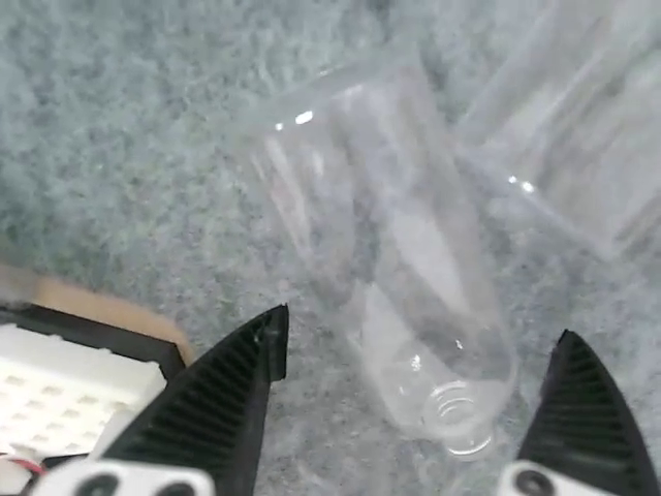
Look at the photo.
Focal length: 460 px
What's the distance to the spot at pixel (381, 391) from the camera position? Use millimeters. 159 mm
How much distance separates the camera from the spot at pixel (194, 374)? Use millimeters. 102 mm
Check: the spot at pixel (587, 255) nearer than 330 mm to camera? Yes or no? Yes
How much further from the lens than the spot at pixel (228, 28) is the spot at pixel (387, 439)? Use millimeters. 55 mm
